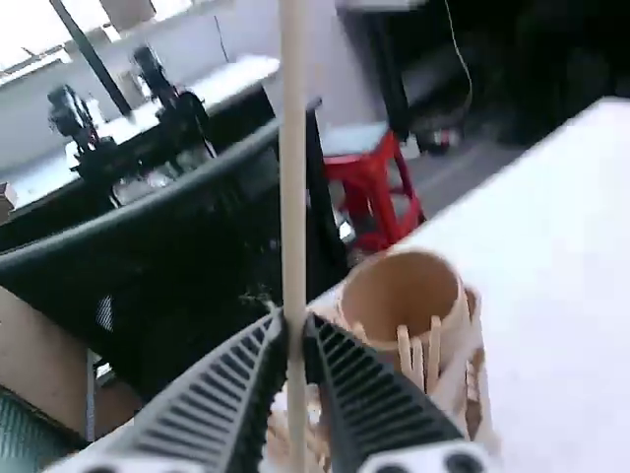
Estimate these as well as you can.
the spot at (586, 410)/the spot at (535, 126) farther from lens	spot at (535, 126)
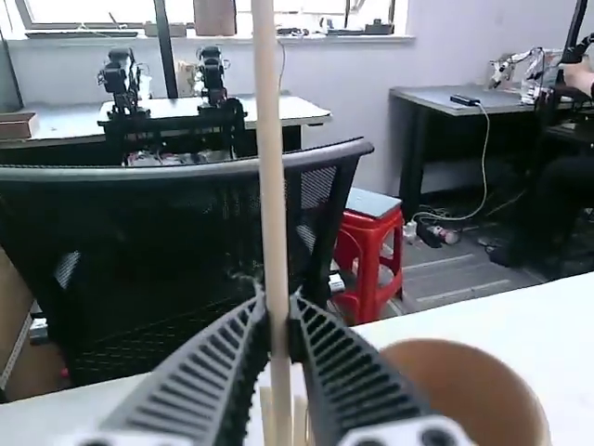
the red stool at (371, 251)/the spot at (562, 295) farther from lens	red stool at (371, 251)
